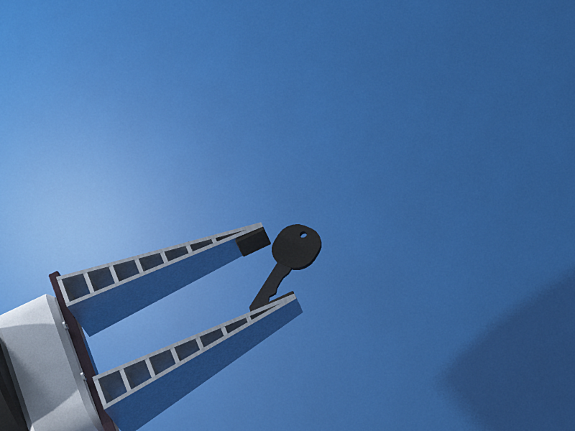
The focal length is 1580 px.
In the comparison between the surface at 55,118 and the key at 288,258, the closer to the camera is the key at 288,258.
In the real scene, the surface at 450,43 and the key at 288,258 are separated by 0.407 metres, point to point.
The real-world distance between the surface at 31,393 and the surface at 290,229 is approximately 0.165 metres.
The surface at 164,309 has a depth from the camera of 1.218 metres.
